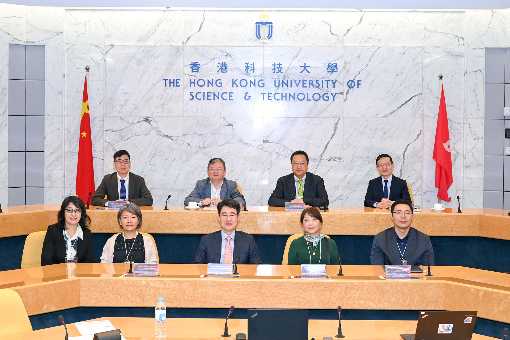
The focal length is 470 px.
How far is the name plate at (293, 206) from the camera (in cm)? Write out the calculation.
Opposite edges: (285, 206), (304, 206)
Physical size: about 19.9 cm
Size in pixels = 304 - 285 = 19 px
Distance = focal length * physical size / size in pixels = 470 * 19.9 / 19 = 492.3 cm
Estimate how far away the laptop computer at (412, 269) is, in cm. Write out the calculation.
Opposite edges: (382, 268), (425, 269)
Physical size: about 29.7 cm
Size in pixels = sqrt((425 - 382)^2 + (269 - 268)^2) = 43 px
Distance = focal length * physical size / size in pixels = 470 * 29.7 / 43 = 324.6 cm
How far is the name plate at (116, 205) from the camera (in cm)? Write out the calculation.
Opposite edges: (107, 203), (127, 203)
Physical size: about 20.0 cm
Size in pixels = 127 - 107 = 20 px
Distance = focal length * physical size / size in pixels = 470 * 20.0 / 20 = 470.0 cm
